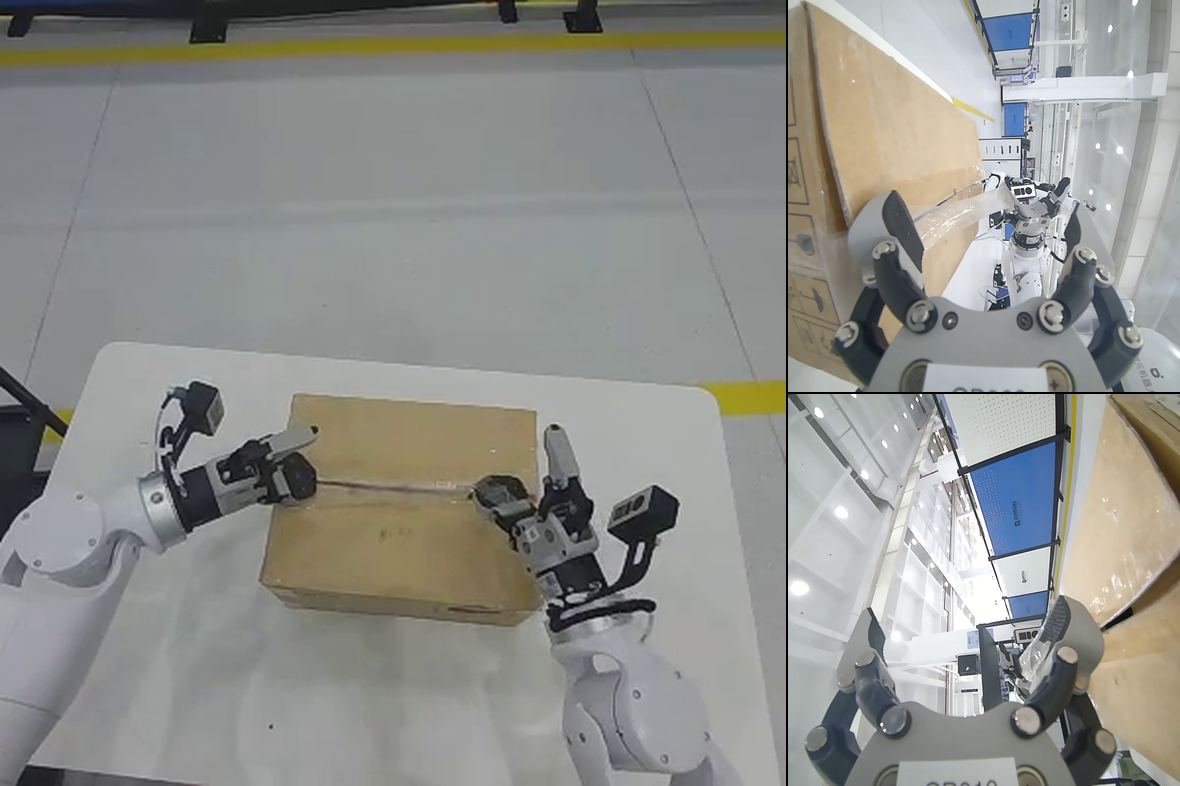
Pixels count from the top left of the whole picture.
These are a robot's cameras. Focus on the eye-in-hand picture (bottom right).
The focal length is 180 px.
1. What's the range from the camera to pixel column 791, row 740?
Pixel column 791, row 740 appears at a camera distance of 203.8 cm.
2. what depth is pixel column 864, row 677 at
Looking through the camera, pixel column 864, row 677 is about 6.7 cm away.
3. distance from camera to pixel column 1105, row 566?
The distance from the camera to pixel column 1105, row 566 is 17.2 cm.
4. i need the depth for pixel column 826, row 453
In this image, the depth of pixel column 826, row 453 is roughly 291.4 cm.
